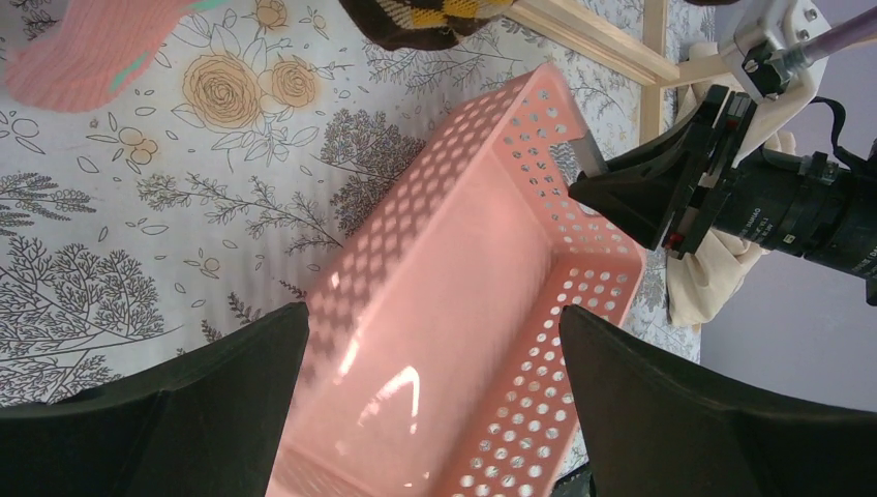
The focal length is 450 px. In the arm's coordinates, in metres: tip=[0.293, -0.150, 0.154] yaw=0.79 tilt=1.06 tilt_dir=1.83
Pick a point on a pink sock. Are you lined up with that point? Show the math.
Pink sock: pixel (68, 67)
Where the gripper would land if it went straight down: (270, 281)
Offset right in the picture ≈ -0.090 m
Offset up in the picture ≈ 0.098 m
Picture right, in the arm's axes = (cos(yaw), sin(yaw)) = (cos(0.79), sin(0.79)) = (0.704, 0.710)
Picture up, in the arm's axes = (-sin(yaw), cos(yaw)) = (-0.710, 0.704)
Move = offset right × picture right + offset up × picture up = -0.090 × (0.704, 0.710) + 0.098 × (-0.710, 0.704) = (-0.133, 0.005) m
New position = tip + move = (0.293, -0.150) + (-0.133, 0.005) = (0.160, -0.145) m
Distance to move = √((-0.133)² + 0.005²) = 0.133 m
Lined up (within 0.02 m)? 0.133 ≥ 0.02, so no
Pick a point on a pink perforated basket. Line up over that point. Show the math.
Pink perforated basket: pixel (433, 409)
Where the gripper would land if it went straight down: (270, 281)
Offset right in the picture ≈ 0.130 m
Offset up in the picture ≈ -0.109 m
Picture right, in the arm's axes = (cos(yaw), sin(yaw)) = (cos(0.79), sin(0.79)) = (0.704, 0.710)
Picture up, in the arm's axes = (-sin(yaw), cos(yaw)) = (-0.710, 0.704)
Move = offset right × picture right + offset up × picture up = 0.130 × (0.704, 0.710) + (-0.109) × (-0.710, 0.704) = (0.169, 0.016) m
New position = tip + move = (0.293, -0.150) + (0.169, 0.016) = (0.462, -0.134) m
Distance to move = √(0.169² + 0.016²) = 0.170 m
Already lined up (within 0.02 m)? 0.170 ≥ 0.02, so no
